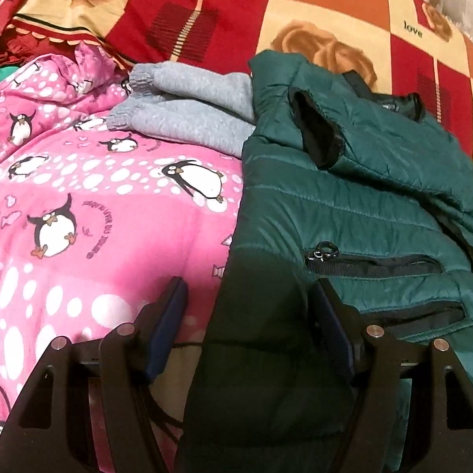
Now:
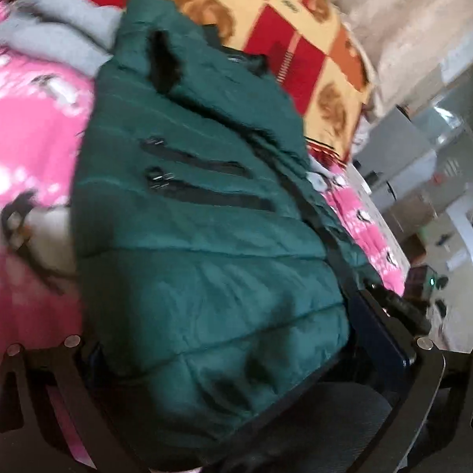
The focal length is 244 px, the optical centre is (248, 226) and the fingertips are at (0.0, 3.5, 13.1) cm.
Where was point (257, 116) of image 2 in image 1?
[433, 175]
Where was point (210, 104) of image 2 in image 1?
[382, 174]
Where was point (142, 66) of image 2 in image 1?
[292, 138]
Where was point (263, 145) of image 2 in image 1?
[444, 209]
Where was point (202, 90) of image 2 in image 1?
[368, 158]
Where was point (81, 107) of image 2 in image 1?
[227, 200]
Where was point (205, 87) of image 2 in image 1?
[371, 153]
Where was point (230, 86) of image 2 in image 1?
[395, 143]
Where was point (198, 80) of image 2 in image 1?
[361, 146]
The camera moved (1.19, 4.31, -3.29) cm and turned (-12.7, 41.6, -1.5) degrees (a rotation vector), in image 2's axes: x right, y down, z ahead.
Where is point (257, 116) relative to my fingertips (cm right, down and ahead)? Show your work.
Same point in image 1: (433, 175)
Lens distortion: too large to triangulate
Depth ≈ 31.2 cm
Right of the camera ≈ 1.3 cm
Down from the camera ≈ -15.3 cm
Offset = (right, down, depth) - fingertips = (1.3, -15.3, 31.2) - (0.0, 3.5, 13.1) = (1.3, -18.8, 18.1) cm
Between the fingers? no
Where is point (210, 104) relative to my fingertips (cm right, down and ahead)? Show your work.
Same point in image 1: (382, 174)
Lens distortion: too large to triangulate
Depth ≈ 24.1 cm
Right of the camera ≈ -4.2 cm
Down from the camera ≈ -13.4 cm
Offset = (right, down, depth) - fingertips = (-4.2, -13.4, 24.1) - (0.0, 3.5, 13.1) = (-4.2, -16.9, 11.0) cm
Between the fingers? no
